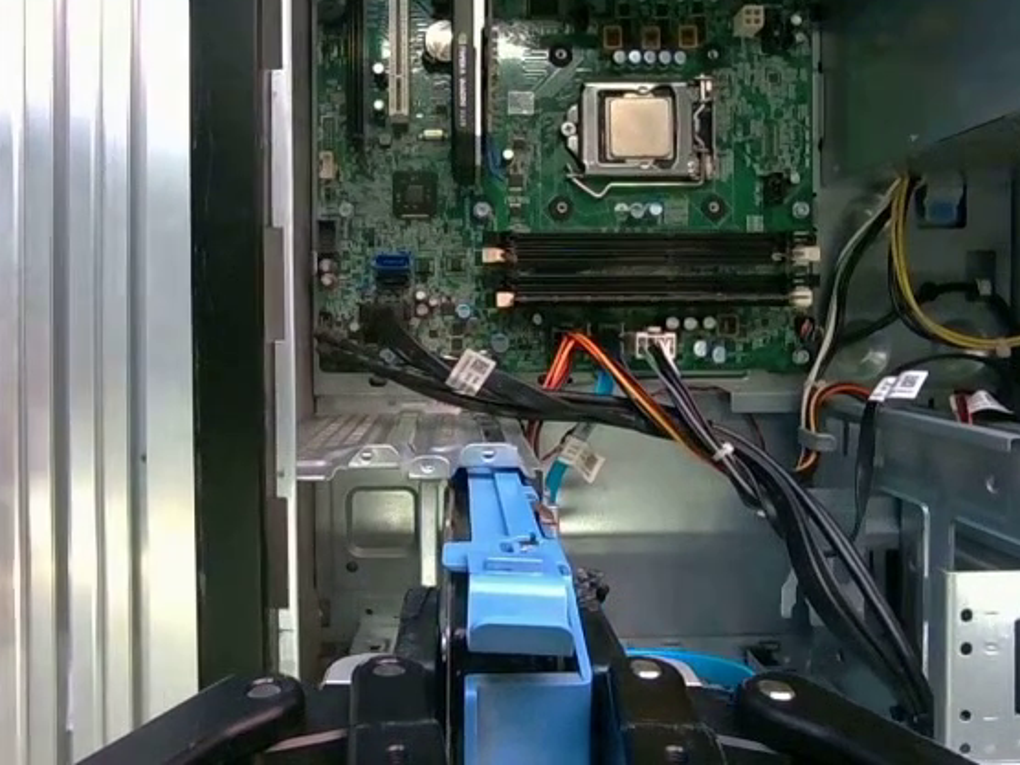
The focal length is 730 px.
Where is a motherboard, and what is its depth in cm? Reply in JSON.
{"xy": [565, 68], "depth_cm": 35.3}
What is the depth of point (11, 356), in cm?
37.3
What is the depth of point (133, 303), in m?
0.372
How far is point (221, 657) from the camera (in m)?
0.199
